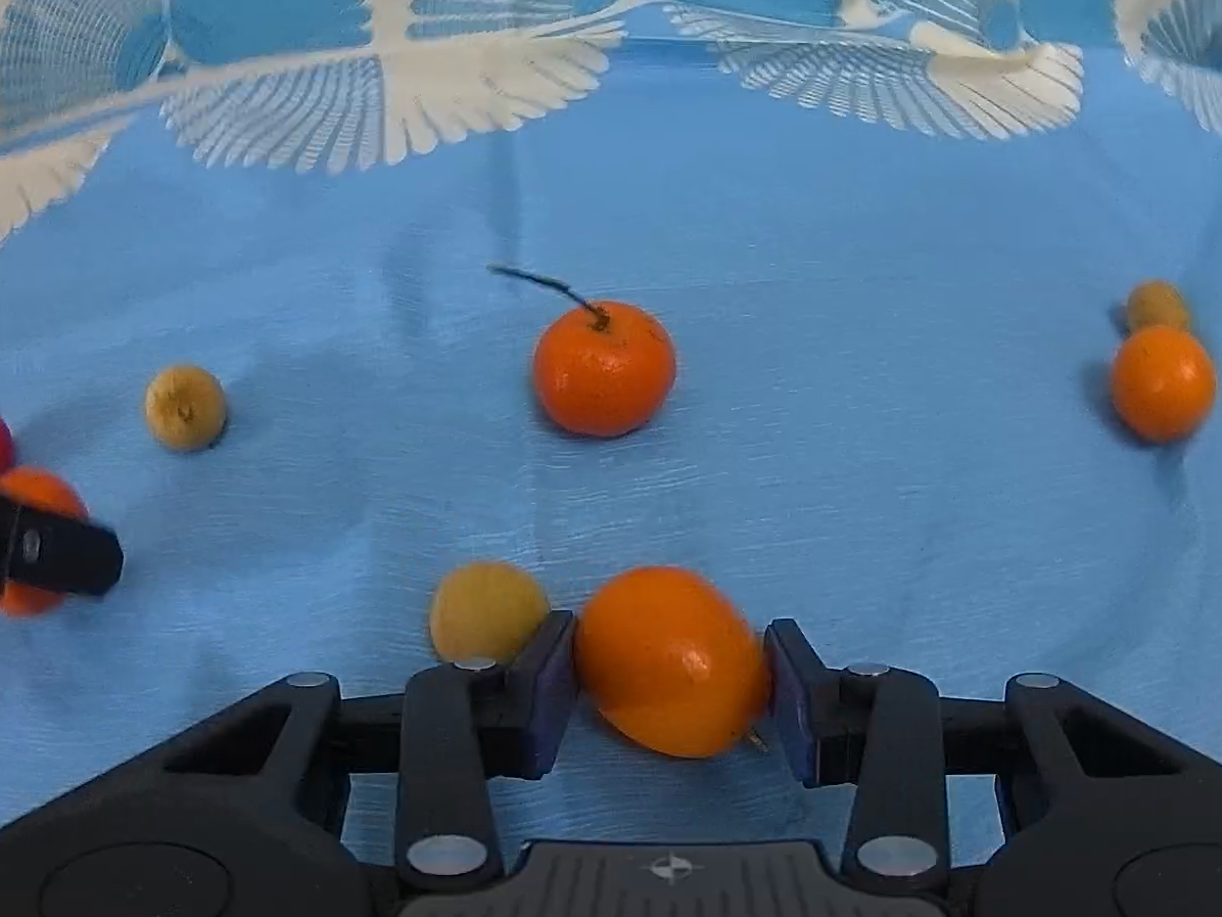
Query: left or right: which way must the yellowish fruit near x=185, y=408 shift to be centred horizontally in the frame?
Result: right
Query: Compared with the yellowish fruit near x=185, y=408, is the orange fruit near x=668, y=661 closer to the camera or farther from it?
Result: closer
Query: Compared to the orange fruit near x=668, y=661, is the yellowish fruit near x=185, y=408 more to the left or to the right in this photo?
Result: left
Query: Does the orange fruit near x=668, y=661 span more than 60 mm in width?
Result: no
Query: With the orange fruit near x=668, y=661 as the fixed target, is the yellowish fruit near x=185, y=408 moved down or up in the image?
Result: down
